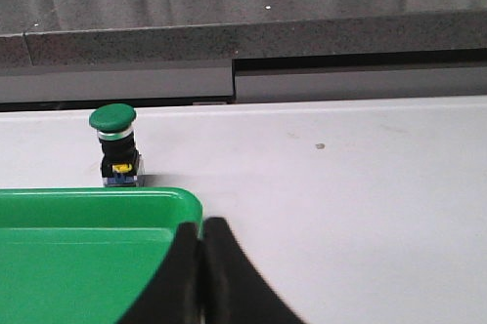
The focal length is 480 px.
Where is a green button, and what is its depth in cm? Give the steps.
Position in the image: (112, 117)
Edges: (90, 118), (135, 118)
Size in the image = 135 - 90 = 45 px
Real size ~ 3.6 cm
Distance = focal length * real size / size in the image = 480 * 3.6 / 45 = 38.4 cm
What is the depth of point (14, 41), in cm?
53.4
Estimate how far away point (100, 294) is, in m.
0.33
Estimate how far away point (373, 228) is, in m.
0.36
